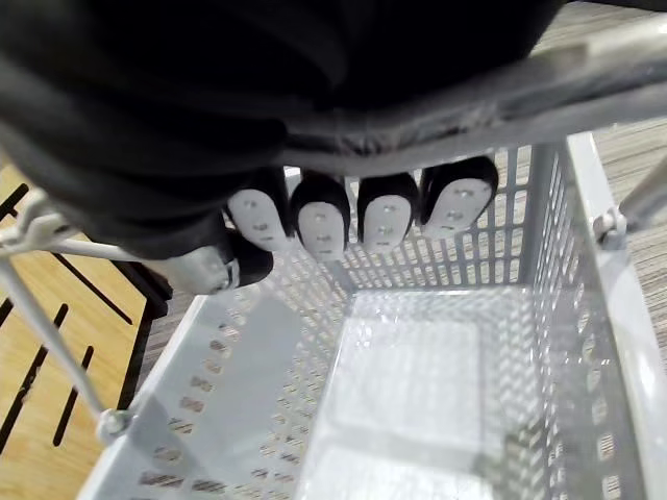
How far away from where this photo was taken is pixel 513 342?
0.311 meters

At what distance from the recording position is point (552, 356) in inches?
9.50

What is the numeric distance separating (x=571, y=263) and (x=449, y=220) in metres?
0.118

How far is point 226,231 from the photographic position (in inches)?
3.66

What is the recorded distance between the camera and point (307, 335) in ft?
1.072

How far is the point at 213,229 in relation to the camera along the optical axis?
0.268 ft

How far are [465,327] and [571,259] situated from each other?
19.1 centimetres

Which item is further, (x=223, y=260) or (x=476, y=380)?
(x=476, y=380)

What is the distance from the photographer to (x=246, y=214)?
0.291ft

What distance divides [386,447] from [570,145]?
0.946 ft

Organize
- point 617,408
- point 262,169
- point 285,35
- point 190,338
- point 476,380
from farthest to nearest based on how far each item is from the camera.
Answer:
point 476,380 → point 190,338 → point 617,408 → point 262,169 → point 285,35

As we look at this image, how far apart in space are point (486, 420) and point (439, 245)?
0.174 metres

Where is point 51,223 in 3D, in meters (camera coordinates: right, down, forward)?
(-0.085, -0.012, 0.097)

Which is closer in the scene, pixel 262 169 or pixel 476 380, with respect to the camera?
pixel 262 169

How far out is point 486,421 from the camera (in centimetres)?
29.1

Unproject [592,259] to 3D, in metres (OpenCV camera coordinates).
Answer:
(0.114, -0.001, 0.133)

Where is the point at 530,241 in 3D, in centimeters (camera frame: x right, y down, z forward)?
(18.2, -1.9, 27.8)

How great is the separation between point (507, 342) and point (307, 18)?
1.130ft

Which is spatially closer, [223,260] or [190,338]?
[223,260]

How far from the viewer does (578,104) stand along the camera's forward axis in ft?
0.172

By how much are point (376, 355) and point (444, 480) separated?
0.415 ft

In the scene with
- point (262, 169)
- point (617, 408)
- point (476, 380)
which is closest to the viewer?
point (262, 169)

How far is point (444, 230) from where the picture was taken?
100 mm
